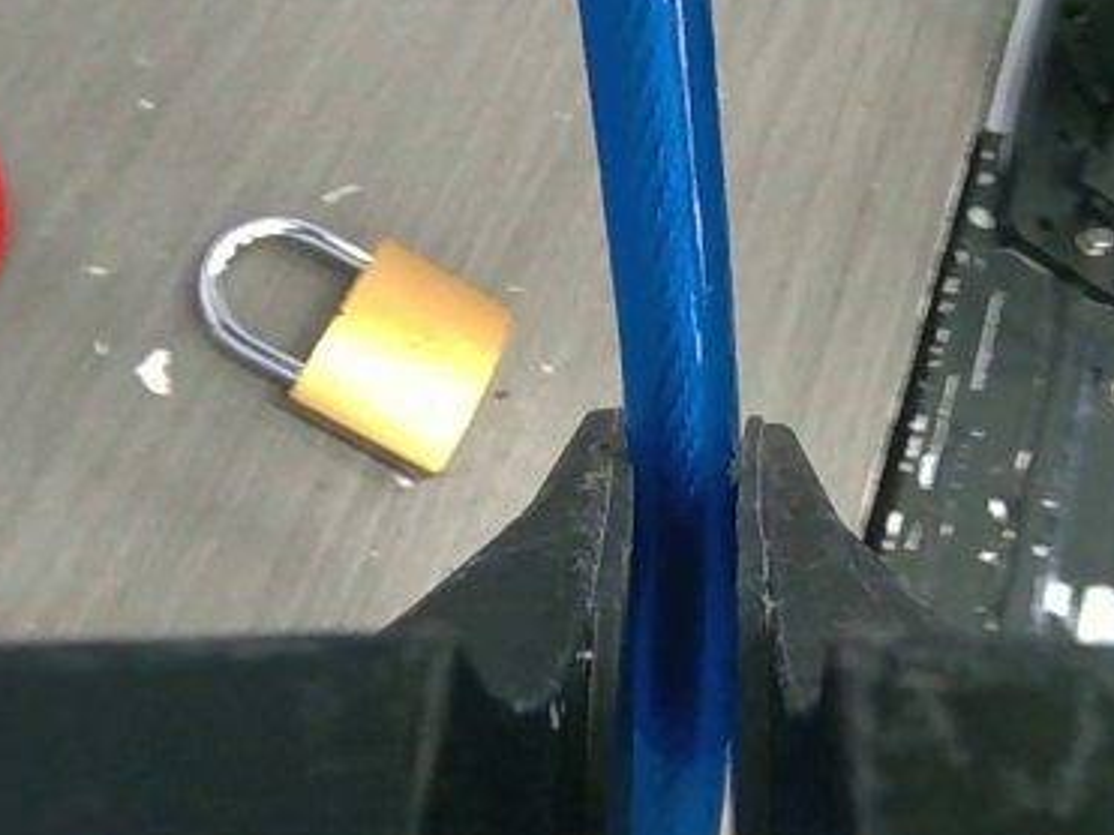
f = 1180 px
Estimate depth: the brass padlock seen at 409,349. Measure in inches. 11.1
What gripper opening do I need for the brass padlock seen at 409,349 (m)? 0.045
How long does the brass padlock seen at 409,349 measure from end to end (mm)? 74
